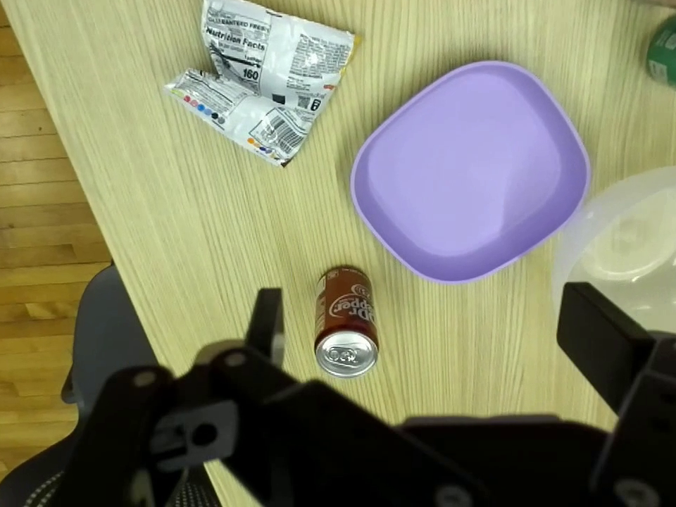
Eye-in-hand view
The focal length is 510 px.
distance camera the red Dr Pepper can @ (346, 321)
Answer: 44.3 cm
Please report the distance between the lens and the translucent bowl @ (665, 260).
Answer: 52.3 cm
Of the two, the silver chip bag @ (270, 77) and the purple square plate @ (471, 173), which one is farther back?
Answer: The purple square plate
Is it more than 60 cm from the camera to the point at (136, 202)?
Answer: No
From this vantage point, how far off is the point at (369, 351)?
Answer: 44.5 cm
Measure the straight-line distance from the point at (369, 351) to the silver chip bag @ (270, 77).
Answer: 24.0 cm
